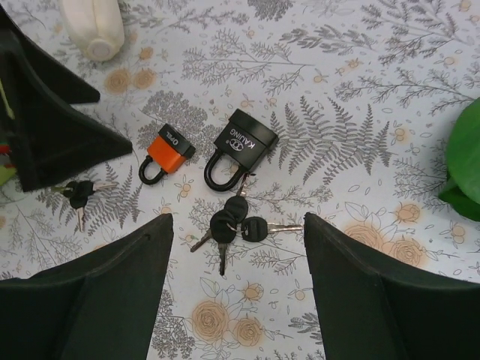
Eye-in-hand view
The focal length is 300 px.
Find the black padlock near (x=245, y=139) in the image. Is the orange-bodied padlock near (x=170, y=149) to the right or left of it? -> left
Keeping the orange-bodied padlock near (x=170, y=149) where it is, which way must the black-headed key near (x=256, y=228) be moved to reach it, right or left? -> left
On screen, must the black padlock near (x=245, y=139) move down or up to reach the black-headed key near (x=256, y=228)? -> down
